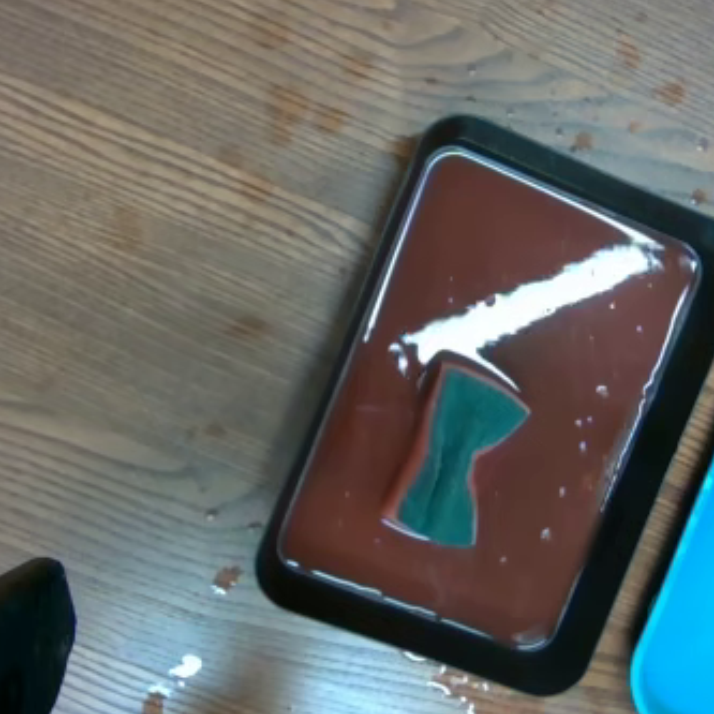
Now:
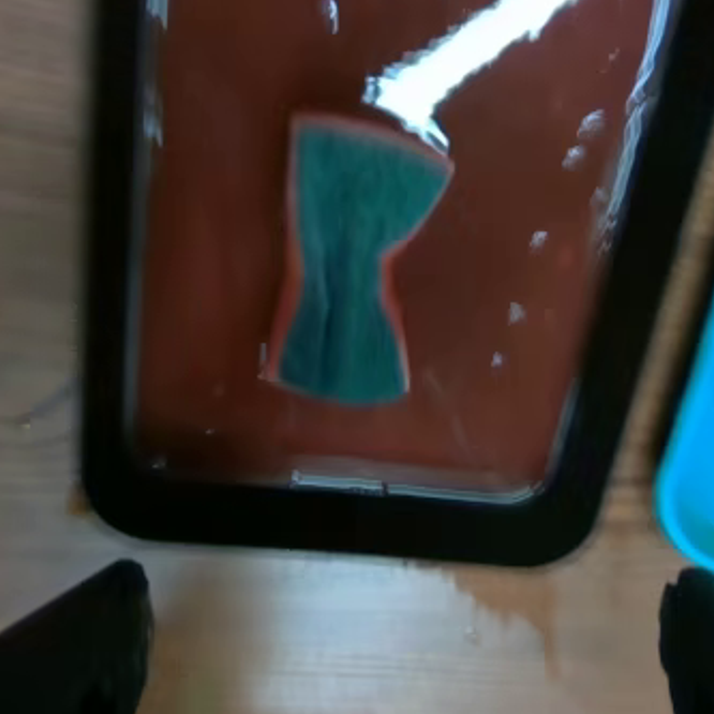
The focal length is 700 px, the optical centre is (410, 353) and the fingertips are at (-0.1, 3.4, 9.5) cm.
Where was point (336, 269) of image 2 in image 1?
[449, 454]
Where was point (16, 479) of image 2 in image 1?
[190, 551]
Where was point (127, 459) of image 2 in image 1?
[276, 553]
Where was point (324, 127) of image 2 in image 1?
[461, 372]
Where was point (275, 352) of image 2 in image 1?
[396, 498]
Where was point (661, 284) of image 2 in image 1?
[646, 510]
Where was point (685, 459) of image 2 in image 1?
[652, 648]
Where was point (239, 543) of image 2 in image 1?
[338, 625]
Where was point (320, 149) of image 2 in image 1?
[457, 383]
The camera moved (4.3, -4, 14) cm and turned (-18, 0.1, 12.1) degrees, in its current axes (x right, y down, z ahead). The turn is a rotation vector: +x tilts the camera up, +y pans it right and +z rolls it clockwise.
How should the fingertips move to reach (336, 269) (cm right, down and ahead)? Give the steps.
In image 1: (449, 454)
Lens distortion: small
With the camera's turn undone = (449, 454) rotated by (18, -0.1, -12.1) degrees = (445, 223)
Parallax in x = 445 − 336 = 109 px
Pixels from centre = 445 − 410 = 35 px
Depth = (focal length × move right − pixels from centre × move ahead) / parallax = (700 × 4.3 − 35 × 14) / 109 = (3010 − 490) / 109 = 2520 / 109 = 23.1 cm
Right of the camera = (x − centre x) × depth / focal length = (336 − 410) × 23.1 / 700 = -2.4 cm
Down from the camera = (y − centre y) × depth / focal length = (269 − 353) × 23.1 / 700 = -2.8 cm
Offset = (right, down, depth) − fingertips = (-2.4, -2.8, 23.1) − (-0.1, 3.4, 9.5) = (-2.3, -6.2, 13.6) cm
Would closing now pinch that exact spot? no
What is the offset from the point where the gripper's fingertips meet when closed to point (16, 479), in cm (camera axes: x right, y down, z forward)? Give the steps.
In image 1: (190, 551)
Lens distortion: small
With the camera's turn undone = (190, 551) rotated by (18, -0.1, -12.1) degrees = (221, 367)
Parallax in x = 221 − 16 = 205 px
Pixels from centre = 221 − 410 = -189 px
Depth = (focal length × move right − pixels from centre × move ahead) / parallax = (700 × 4.3 − (-189) × 14) / 205 = (3010 − (-2646)) / 205 = 5656 / 205 = 27.6 cm
Right of the camera ≈ -15.7 cm
Down from the camera ≈ 5.0 cm
Offset = (right, down, depth) − fingertips = (-15.7, 5.0, 27.6) − (-0.1, 3.4, 9.5) = (-15.6, 1.6, 18.1) cm
Would closing now pinch that exact spot? no
